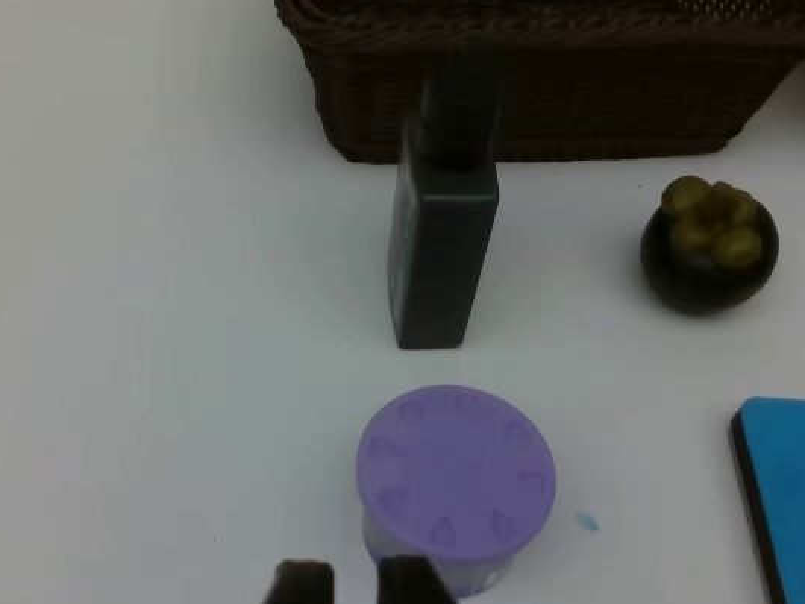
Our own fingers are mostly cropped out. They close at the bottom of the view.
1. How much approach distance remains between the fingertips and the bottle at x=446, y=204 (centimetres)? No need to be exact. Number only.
26
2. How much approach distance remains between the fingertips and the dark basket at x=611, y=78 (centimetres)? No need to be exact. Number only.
38
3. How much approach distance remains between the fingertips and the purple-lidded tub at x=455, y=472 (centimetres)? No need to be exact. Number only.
20
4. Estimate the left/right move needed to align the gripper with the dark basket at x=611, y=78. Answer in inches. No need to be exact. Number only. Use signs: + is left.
-5
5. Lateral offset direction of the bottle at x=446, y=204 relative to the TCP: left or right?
right
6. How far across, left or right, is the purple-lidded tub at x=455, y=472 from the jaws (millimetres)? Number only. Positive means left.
-45
